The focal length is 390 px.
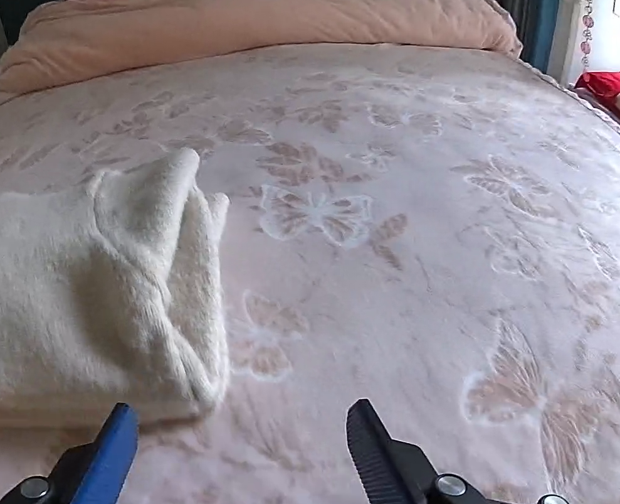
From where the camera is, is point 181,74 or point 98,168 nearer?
point 98,168

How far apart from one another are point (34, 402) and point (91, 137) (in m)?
0.485

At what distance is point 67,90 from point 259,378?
91.8 centimetres

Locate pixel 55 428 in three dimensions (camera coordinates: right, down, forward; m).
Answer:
(-0.162, 0.111, 0.193)

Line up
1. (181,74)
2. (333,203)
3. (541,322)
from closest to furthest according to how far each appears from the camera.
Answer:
(541,322) → (333,203) → (181,74)

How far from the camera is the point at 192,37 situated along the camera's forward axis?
0.860 metres

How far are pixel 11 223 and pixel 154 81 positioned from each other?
1.996 ft

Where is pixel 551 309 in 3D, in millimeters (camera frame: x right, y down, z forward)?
(220, 41, 299)

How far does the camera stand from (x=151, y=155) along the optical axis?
0.468 m

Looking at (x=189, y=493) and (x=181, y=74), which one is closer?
(x=189, y=493)

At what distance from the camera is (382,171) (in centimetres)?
44.7

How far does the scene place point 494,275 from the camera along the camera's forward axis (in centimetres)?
32.5

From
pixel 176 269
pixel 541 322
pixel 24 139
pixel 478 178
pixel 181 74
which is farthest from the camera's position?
pixel 181 74

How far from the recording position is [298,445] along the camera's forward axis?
20.5 cm

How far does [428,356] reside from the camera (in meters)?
0.258

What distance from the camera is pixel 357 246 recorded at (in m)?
0.340

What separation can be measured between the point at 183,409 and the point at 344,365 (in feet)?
0.365

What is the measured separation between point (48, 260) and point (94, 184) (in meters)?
0.100

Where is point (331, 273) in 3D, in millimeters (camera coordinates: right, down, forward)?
(17, 17, 314)

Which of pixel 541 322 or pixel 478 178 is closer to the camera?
pixel 541 322

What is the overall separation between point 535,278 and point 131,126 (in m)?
0.582

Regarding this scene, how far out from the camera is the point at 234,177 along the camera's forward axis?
1.389ft

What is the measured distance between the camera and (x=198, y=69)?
0.792 meters
